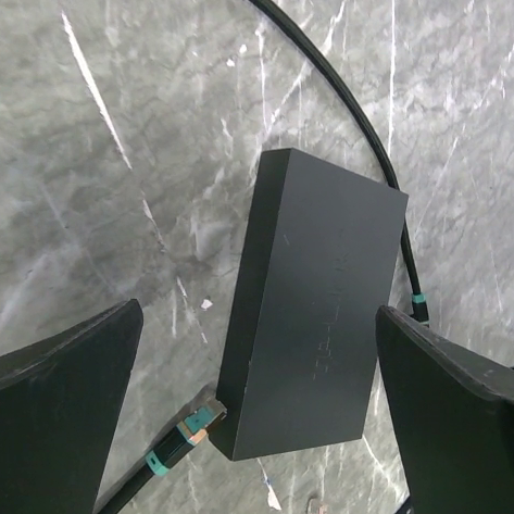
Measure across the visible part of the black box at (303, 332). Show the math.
True size ≈ 15.8 cm
Edge pixels: (281, 452), (336, 166)
Size in pixels = √((336 - 281)² + (452 - 166)²) = 291 px
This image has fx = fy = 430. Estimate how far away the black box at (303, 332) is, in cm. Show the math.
Distance from the camera = focal length · true size / size in pixels = 430 · 15.8 / 291 = 23.3 cm
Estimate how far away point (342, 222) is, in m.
0.236
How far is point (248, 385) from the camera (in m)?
0.211
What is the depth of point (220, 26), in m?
0.204
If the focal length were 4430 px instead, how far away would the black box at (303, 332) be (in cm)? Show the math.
Distance from the camera = focal length · true size / size in pixels = 4430 · 15.8 / 291 = 240.5 cm
